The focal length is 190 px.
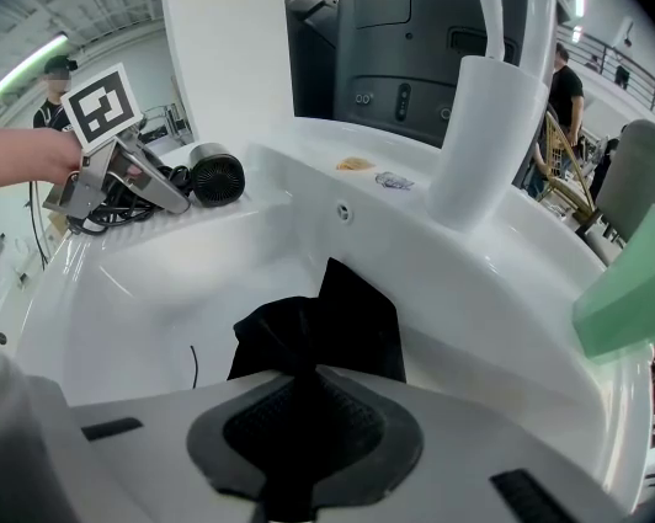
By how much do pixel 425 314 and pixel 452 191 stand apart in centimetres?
10.2

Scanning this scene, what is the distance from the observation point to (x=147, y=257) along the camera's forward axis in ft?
0.55

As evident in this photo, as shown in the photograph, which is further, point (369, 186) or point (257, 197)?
point (257, 197)

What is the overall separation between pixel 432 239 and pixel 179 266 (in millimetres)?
275

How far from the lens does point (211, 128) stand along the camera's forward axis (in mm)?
302

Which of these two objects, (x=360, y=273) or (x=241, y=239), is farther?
(x=241, y=239)

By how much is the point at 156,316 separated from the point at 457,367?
1.165 ft

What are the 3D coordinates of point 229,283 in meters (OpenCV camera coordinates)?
(-0.139, 0.031, 0.242)

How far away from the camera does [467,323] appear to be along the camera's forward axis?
4.78 inches

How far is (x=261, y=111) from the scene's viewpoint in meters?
0.35

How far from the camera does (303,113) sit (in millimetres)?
550

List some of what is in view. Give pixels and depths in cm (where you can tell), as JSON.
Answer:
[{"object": "soft black fabric bag", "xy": [339, 319]}, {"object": "glossy white moulded basin", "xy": [161, 289], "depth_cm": 18.8}]

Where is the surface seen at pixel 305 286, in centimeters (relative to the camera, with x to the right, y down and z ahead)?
(-3.1, 3.5, 26.1)

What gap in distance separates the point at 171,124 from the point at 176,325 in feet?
2.77

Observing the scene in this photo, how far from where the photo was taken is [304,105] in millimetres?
532

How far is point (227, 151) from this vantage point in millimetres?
202

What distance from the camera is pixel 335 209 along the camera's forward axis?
0.665 ft

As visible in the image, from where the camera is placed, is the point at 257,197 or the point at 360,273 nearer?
the point at 360,273
